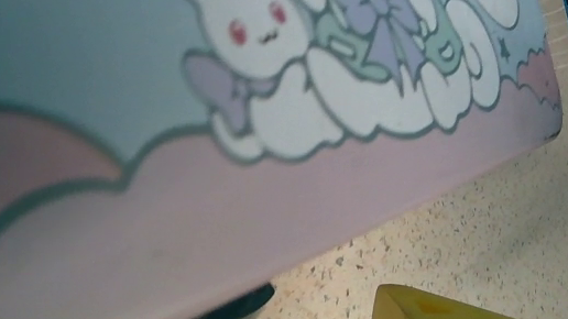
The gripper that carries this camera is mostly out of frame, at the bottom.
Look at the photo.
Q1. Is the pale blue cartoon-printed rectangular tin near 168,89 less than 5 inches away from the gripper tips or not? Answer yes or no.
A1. yes

